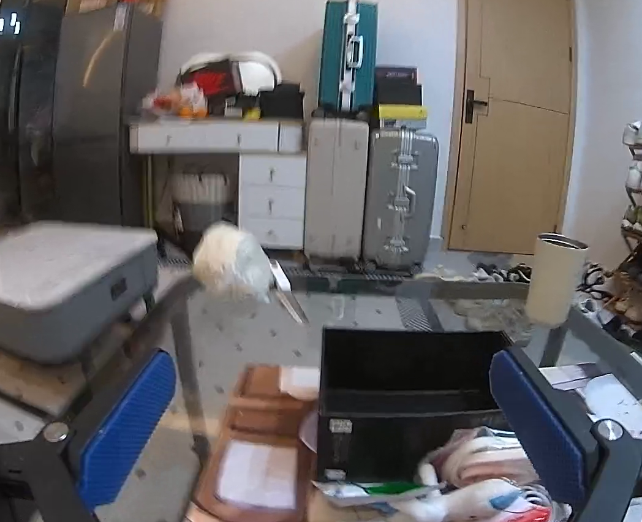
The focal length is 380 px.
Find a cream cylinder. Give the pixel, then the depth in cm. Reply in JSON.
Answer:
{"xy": [557, 277], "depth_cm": 45.0}

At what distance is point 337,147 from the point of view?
5.744 feet

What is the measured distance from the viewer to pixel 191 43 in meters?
2.019

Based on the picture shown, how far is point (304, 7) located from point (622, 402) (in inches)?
94.57

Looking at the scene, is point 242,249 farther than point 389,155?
No

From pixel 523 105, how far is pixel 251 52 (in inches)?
69.67

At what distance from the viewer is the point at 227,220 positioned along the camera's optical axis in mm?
1980

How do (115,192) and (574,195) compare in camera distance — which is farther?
(574,195)

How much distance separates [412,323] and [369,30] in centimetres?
164.7

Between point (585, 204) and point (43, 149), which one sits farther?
point (585, 204)

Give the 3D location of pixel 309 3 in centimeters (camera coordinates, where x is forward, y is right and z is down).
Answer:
(191.6, -8.3, -156.4)

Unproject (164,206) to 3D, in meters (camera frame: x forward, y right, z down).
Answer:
(2.175, -0.971, -0.329)

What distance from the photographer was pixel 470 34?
1921 millimetres

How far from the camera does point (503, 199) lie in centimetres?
226.4

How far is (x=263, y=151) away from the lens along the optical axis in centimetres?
178.9

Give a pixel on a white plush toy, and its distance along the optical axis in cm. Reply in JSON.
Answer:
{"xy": [435, 507], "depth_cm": 18.6}

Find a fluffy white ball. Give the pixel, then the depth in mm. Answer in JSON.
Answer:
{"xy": [230, 262], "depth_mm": 497}

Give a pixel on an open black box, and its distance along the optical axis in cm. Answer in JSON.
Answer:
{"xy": [410, 403], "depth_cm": 33.7}

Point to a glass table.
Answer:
[386, 305]

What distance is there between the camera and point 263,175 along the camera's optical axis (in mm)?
1829

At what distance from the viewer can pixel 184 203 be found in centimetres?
197.2

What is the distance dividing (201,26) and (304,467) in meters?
2.501
